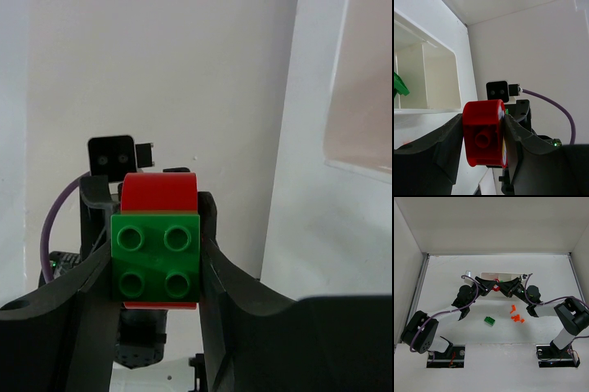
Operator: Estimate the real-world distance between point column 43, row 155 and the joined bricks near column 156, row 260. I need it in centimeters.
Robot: 69.7 centimeters.
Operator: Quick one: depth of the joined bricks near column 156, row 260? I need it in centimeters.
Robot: 11.6 centimeters.
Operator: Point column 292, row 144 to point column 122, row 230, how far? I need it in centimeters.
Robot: 51.9 centimeters.
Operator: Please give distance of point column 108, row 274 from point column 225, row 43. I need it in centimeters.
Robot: 69.7 centimeters.
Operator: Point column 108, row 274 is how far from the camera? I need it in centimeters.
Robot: 10.4 centimeters.
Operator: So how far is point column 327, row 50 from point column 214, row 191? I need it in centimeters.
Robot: 37.7 centimeters.
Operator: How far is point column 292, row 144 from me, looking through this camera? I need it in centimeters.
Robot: 58.4 centimeters.
